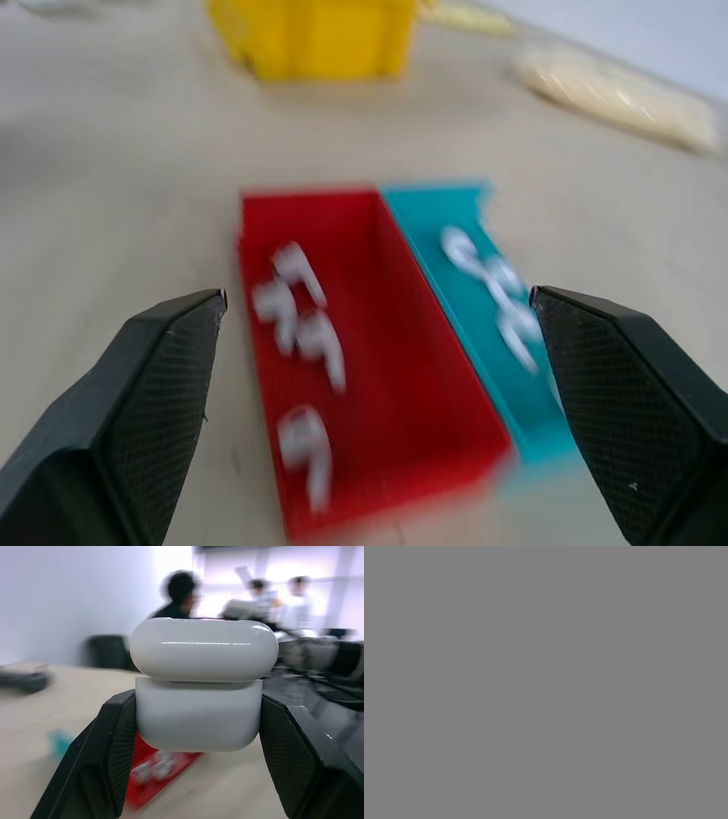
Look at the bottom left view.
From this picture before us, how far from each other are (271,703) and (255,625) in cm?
3.0

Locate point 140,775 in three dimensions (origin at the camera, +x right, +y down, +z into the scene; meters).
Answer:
(-0.044, 0.098, 0.239)

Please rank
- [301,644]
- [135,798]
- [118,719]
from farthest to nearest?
[301,644] > [135,798] > [118,719]

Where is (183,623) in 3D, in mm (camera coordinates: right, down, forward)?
(1, -22, 83)

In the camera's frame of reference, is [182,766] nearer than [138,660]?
No

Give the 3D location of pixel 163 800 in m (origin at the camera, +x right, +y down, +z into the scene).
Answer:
(-0.018, 0.115, 0.217)

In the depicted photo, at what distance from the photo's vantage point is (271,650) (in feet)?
0.26

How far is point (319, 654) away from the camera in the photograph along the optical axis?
333 mm

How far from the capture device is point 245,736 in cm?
8.6

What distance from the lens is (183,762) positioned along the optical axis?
27.5cm

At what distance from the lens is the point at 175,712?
3.38 inches

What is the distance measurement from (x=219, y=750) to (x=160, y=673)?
38 millimetres

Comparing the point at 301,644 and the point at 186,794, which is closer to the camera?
the point at 186,794

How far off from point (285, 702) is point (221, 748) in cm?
3.0

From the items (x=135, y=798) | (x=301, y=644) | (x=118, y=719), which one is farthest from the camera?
(x=301, y=644)

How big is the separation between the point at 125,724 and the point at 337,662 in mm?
367

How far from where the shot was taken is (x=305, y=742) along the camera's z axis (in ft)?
0.20

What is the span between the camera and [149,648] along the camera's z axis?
7.9 cm

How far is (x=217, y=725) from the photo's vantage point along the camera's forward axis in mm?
86

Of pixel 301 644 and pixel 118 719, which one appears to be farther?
pixel 301 644

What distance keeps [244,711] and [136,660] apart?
4.4 centimetres

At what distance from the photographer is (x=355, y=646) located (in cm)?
33.4
